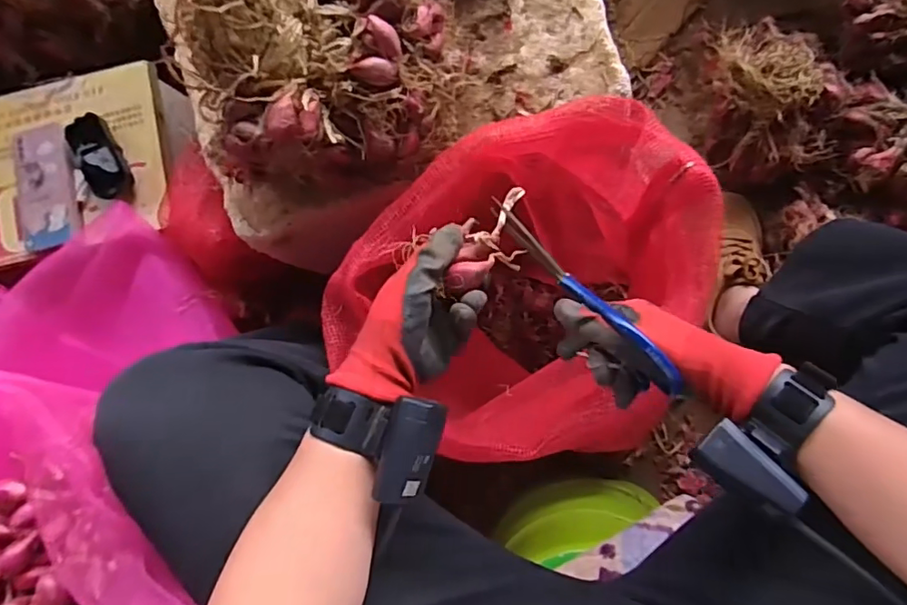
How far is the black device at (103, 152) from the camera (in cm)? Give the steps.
Opposite edges: (84, 113), (129, 202)
Real size ≈ 12.8 cm
Size in the image = √((129 − 84)² + (202 − 113)²) = 100 px
Focal length ≈ 540 px
Distance from the camera = focal length × real size / size in the image = 540 × 12.8 / 100 = 69.1 cm
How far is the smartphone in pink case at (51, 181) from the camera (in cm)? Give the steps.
Opposite edges: (37, 127), (54, 249)
Real size ≈ 16.2 cm
Size in the image = √((54 − 37)² + (249 − 127)²) = 123 px
Distance from the camera = focal length × real size / size in the image = 540 × 16.2 / 123 = 71.1 cm
